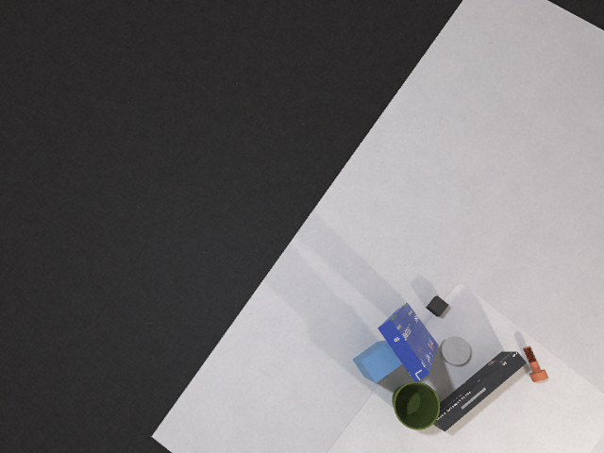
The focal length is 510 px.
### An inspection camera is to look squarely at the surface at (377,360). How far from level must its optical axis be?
90°

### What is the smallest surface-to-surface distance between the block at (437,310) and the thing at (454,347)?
45 mm

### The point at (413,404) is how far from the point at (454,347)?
136 mm

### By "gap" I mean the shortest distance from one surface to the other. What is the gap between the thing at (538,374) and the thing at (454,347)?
106 mm

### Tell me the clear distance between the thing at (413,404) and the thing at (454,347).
77 mm

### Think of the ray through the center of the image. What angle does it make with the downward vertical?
14°

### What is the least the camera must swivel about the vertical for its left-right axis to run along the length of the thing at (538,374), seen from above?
72°

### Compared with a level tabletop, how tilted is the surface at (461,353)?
0°

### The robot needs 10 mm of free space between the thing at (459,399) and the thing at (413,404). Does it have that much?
No

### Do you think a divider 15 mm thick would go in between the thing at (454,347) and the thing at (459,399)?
Yes

